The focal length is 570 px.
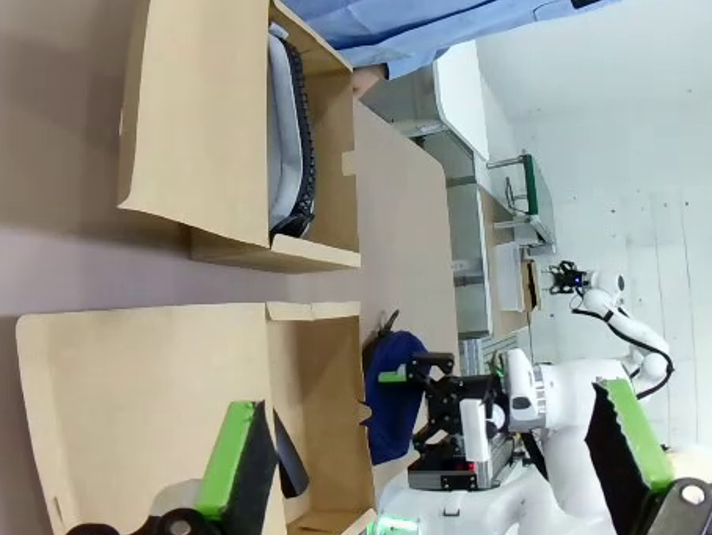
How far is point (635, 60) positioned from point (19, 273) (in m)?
3.376

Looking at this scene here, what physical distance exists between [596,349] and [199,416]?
3.342m

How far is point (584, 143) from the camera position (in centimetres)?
348.5

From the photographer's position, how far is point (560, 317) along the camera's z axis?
338.2cm

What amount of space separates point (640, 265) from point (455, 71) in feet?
7.755

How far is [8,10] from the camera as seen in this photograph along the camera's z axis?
318 mm

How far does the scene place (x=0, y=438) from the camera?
0.300 m

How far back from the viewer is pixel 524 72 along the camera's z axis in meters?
3.125

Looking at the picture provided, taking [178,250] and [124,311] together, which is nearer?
[124,311]

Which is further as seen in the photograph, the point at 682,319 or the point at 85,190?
the point at 682,319

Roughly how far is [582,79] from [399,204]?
8.964ft

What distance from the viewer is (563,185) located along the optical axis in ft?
11.565

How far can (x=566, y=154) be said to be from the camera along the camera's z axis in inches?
138.85

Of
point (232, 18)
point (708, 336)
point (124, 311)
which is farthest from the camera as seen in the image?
point (708, 336)

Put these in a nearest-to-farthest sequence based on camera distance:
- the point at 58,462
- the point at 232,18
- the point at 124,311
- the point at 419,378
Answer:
the point at 58,462 → the point at 124,311 → the point at 232,18 → the point at 419,378

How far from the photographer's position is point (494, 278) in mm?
2153

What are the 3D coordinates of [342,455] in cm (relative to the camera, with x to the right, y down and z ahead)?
(-1.7, 21.1, 61.6)

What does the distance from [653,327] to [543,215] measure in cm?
144.7

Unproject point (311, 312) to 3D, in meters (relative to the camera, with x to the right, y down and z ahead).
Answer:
(-0.040, 0.040, 0.504)

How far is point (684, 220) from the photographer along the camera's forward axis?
10.491 ft

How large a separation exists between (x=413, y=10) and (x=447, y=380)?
0.537 m

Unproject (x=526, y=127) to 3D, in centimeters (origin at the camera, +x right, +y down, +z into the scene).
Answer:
(114.1, -94.6, 364.5)

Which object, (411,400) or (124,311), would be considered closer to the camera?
(124,311)
